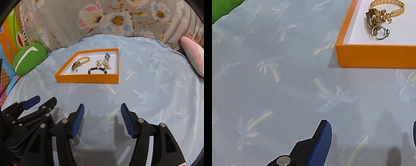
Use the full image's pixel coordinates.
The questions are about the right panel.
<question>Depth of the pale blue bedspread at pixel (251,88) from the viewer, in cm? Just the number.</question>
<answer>23.6</answer>
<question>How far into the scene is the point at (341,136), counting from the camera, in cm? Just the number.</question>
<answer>16.1</answer>
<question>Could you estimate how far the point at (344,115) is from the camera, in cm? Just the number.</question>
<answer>17.4</answer>
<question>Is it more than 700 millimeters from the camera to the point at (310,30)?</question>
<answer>No.</answer>
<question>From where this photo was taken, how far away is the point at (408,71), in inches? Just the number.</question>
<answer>7.4</answer>
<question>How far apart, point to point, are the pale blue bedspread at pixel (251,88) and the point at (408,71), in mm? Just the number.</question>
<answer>187</answer>
